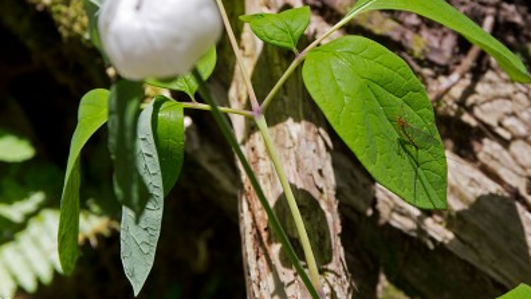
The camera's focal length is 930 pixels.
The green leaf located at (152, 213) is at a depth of 0.39 m.
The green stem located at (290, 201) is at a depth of 0.39 m.
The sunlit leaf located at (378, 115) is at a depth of 0.42 m.
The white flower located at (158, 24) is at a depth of 0.31 m.
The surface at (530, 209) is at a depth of 0.53 m.
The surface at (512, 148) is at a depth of 0.55 m.
